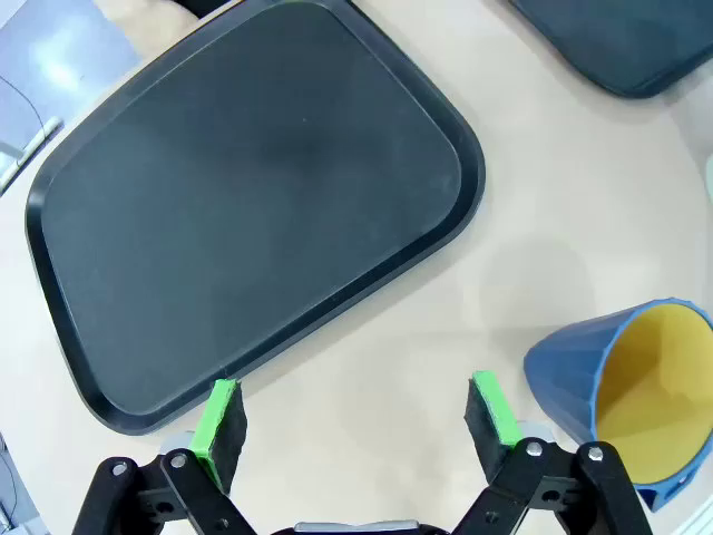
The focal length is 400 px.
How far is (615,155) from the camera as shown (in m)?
0.248

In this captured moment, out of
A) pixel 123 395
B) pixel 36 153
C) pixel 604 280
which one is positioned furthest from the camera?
pixel 36 153

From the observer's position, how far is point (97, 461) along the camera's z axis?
0.860 feet

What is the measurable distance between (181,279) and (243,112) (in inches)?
5.19

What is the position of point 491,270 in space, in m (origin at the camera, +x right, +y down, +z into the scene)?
(0.087, -0.003, 0.249)

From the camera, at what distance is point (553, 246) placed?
0.809 feet

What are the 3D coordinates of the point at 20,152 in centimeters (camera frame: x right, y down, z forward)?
(-152.5, -55.7, 130.6)

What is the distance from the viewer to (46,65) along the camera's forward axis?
142.0 cm

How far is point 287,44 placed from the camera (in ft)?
0.927

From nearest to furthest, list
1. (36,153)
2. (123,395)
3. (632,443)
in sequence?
(632,443) → (123,395) → (36,153)

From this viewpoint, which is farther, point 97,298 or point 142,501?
point 97,298

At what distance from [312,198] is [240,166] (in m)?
0.061

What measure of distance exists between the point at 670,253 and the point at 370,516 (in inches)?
11.29

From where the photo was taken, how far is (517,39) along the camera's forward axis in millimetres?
267

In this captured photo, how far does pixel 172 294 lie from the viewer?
10.49 inches

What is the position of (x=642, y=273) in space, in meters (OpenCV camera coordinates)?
(0.204, -0.001, 0.237)

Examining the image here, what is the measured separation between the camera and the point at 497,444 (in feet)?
0.328

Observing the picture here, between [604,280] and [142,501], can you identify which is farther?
[604,280]

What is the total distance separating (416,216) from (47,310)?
12.75 inches

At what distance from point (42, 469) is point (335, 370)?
315 mm

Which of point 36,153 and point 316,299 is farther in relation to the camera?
point 36,153

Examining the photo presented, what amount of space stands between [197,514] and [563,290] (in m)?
0.245

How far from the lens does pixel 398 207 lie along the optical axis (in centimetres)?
25.7
